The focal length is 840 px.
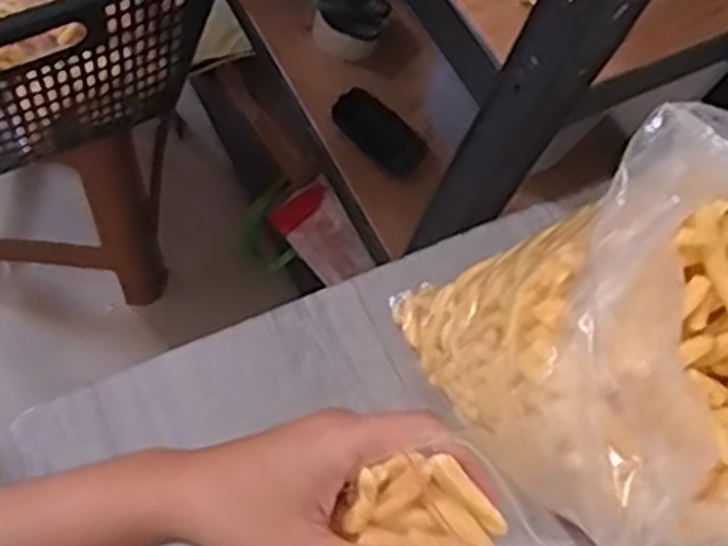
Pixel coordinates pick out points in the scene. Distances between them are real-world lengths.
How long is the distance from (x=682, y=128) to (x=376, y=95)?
0.649 meters

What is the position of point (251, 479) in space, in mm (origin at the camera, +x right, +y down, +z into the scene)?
(-46, 82, 347)

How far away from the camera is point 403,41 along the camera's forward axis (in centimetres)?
99.3

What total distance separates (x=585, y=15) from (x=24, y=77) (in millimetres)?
458

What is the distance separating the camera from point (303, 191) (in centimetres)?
130.4

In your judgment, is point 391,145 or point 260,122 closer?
point 391,145

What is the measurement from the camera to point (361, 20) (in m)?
0.997

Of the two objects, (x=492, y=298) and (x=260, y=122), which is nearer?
(x=492, y=298)

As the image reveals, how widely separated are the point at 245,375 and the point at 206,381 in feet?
0.085

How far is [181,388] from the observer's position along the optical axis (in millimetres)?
550

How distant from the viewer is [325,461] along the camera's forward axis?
0.345m

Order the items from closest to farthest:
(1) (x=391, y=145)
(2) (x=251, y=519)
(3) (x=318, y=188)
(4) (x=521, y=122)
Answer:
(2) (x=251, y=519)
(4) (x=521, y=122)
(1) (x=391, y=145)
(3) (x=318, y=188)

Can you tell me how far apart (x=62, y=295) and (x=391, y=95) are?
2.257ft

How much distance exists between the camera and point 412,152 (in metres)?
0.926

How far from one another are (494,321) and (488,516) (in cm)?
15.0

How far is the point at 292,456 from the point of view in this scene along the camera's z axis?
1.135ft

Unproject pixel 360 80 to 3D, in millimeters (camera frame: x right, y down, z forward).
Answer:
(-5, -223, 970)

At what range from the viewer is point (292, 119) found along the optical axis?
4.322ft

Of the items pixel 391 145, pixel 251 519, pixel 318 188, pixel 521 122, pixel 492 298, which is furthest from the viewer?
pixel 318 188

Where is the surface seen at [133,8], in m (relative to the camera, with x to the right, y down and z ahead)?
(-0.191, -0.221, 0.663)

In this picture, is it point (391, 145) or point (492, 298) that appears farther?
point (391, 145)

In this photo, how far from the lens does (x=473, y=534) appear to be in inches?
13.23

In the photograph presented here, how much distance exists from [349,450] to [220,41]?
3.350ft
